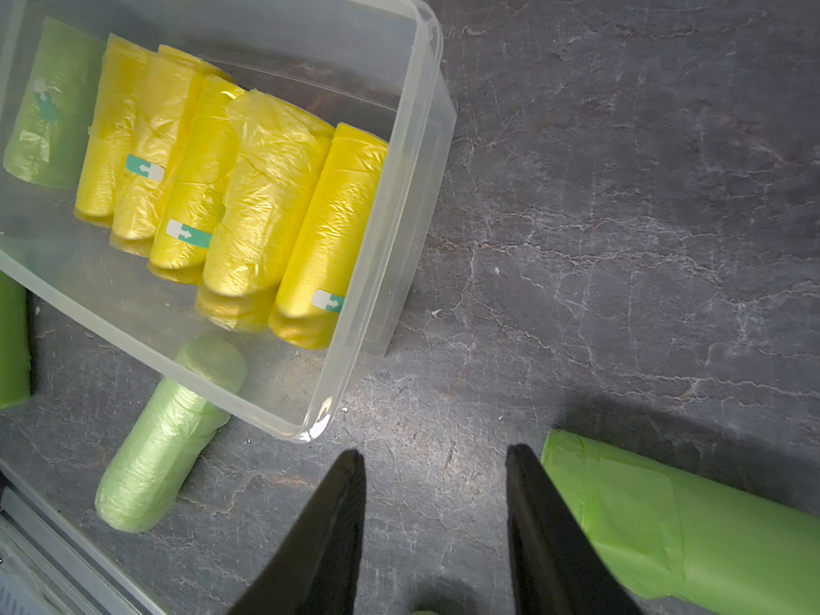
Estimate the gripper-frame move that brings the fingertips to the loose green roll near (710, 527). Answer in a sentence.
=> Move 12.3 centimeters right, 8.8 centimeters down and 4.2 centimeters forward.
